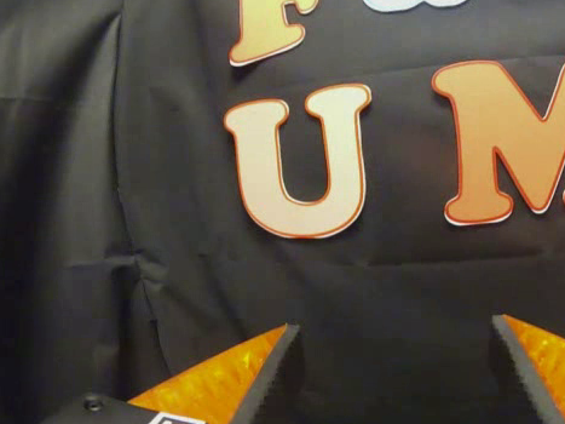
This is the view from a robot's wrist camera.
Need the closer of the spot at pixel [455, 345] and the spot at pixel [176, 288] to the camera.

the spot at pixel [455, 345]

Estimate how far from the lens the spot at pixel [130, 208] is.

approx. 87.1 centimeters

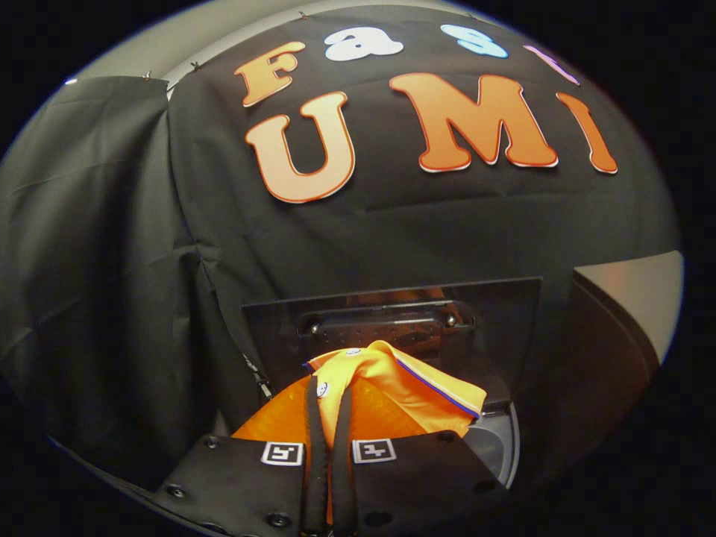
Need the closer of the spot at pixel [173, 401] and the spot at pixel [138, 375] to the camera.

the spot at pixel [138, 375]

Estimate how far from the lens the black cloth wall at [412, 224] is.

approx. 52.3 centimeters

